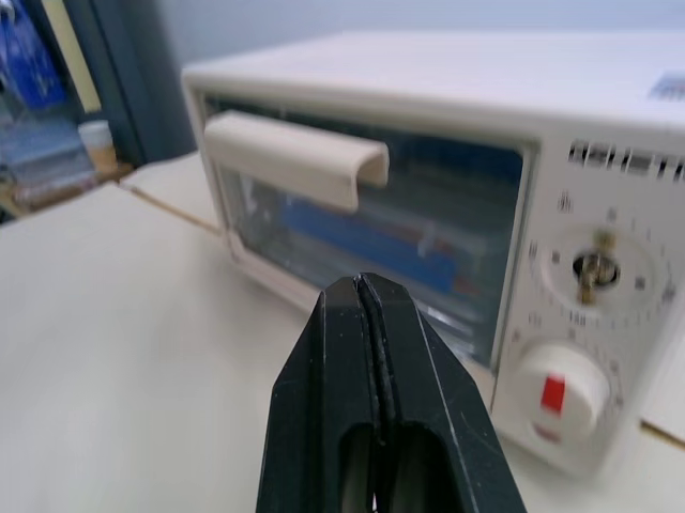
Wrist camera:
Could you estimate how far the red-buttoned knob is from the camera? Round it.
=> Around 0.18 m.
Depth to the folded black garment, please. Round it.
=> I'd need a view that shows the folded black garment, and this one doesn't.
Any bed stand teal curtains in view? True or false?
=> False
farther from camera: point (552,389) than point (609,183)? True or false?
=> True
